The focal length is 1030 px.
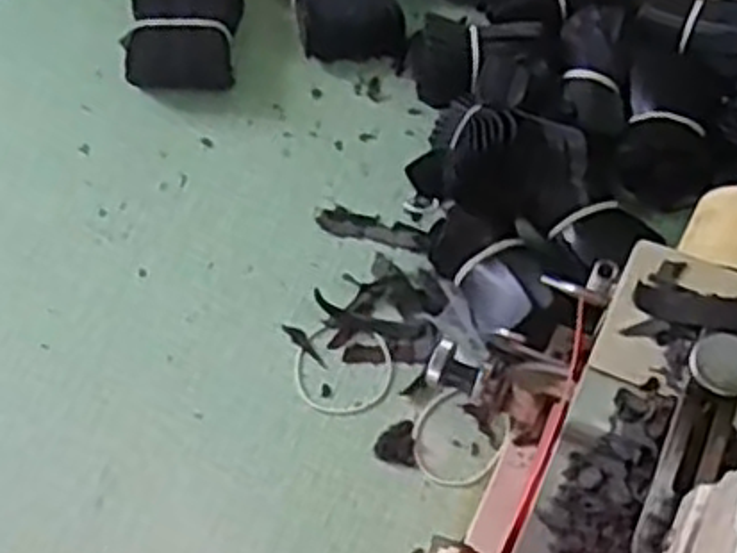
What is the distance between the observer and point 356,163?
594mm

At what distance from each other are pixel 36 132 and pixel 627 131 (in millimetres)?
337

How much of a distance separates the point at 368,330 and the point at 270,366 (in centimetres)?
5.6

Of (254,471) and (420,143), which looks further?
(420,143)

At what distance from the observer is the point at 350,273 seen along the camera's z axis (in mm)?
565

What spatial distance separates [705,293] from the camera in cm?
39.9

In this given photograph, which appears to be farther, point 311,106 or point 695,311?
point 311,106

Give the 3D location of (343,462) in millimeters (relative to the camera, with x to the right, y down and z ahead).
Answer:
(-13, 96, 527)

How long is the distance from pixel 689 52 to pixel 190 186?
29.1 centimetres

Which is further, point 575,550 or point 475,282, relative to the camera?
point 475,282

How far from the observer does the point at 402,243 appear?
572 mm

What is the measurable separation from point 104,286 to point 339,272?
13.1 centimetres

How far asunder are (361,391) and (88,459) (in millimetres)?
145

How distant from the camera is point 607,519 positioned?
0.369 m

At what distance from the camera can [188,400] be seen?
543 millimetres

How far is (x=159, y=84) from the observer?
1.994ft

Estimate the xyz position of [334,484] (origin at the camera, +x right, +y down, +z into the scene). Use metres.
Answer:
(-0.017, 0.106, 0.524)

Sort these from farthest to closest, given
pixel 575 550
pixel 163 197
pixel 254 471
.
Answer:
pixel 163 197
pixel 254 471
pixel 575 550

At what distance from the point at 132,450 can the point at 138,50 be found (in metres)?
0.231

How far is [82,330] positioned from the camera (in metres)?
0.562

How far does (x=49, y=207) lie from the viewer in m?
0.592

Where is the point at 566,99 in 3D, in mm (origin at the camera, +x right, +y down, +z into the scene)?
(108, -97, 567)

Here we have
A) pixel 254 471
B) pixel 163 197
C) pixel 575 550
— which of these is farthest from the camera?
pixel 163 197
